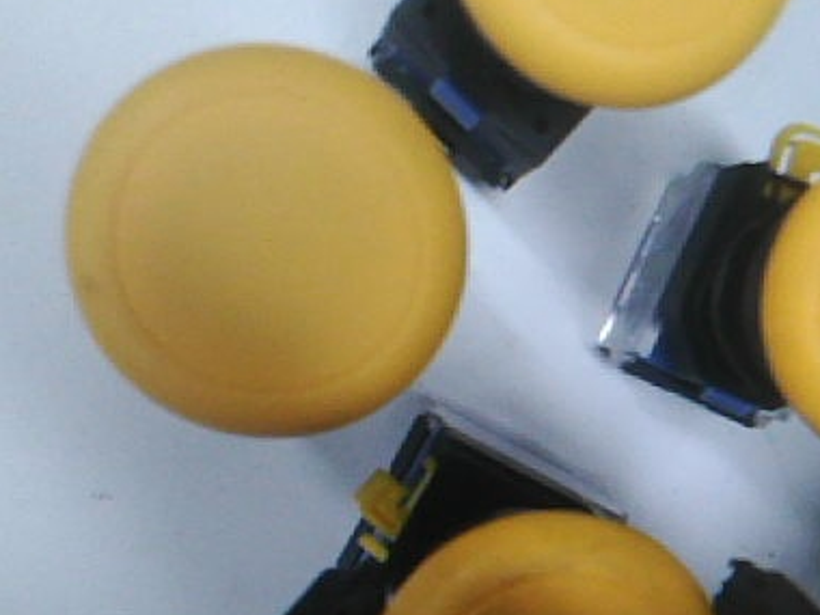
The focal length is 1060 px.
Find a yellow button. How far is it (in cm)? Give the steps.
Pixel: (268, 227)
Edges: (67, 239), (465, 239)
Apparent span = 465 - 67 = 398 px
Real span: about 3.8 cm
Distance from the camera = focal length * real span / apparent span = 1060 * 3.8 / 398 = 10.1 cm
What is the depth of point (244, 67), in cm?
10.1
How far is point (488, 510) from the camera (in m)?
0.156
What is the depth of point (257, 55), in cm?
10.2
